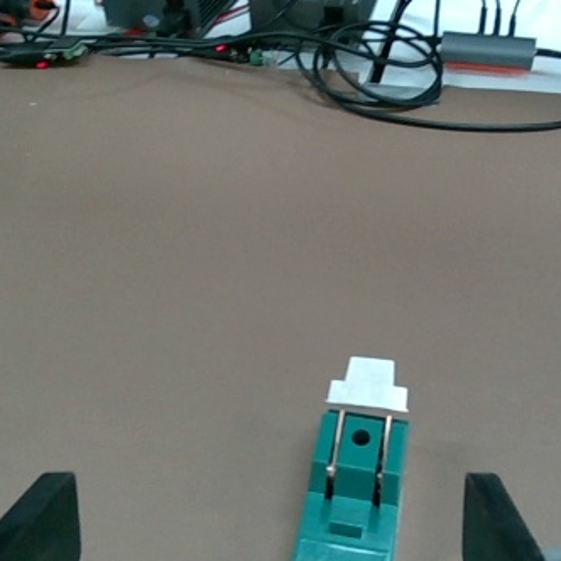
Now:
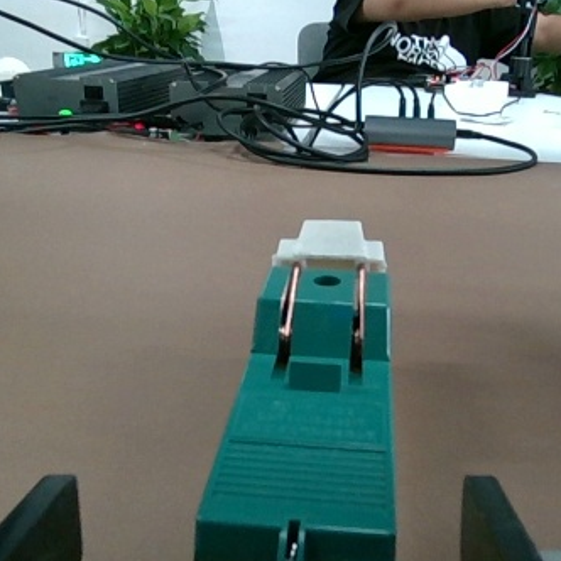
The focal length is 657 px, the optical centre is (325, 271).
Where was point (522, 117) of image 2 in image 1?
out of view
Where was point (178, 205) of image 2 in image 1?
[259, 193]
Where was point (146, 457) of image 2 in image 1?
[243, 531]
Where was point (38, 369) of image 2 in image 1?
[167, 434]
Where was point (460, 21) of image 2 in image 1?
out of view
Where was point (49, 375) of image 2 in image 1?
[176, 442]
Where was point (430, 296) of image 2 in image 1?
[459, 347]
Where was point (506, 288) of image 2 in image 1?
[526, 337]
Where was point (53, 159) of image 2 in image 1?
[146, 105]
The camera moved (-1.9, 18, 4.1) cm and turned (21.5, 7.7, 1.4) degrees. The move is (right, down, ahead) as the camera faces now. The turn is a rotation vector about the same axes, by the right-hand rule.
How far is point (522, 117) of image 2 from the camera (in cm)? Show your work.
In image 1: out of view, so can't triangulate
Depth ≈ 95.8 cm
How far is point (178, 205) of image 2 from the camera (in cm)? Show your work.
In image 1: (259, 193)
Lens distortion: small
Without the rotation = (259, 193) rotated by (-21.5, -7.7, -1.4) degrees = (165, 448)
Shift in y = 448 − 205 = 243 px
Pixels from centre = 448 − 271 = 177 px
Depth = (focal length × move down − pixels from centre × move ahead) / shift = (657 × 18 − 177 × 4.1) / 243 = (11826 − 725.7) / 243 = 11100.3 / 243 = 45.7 cm
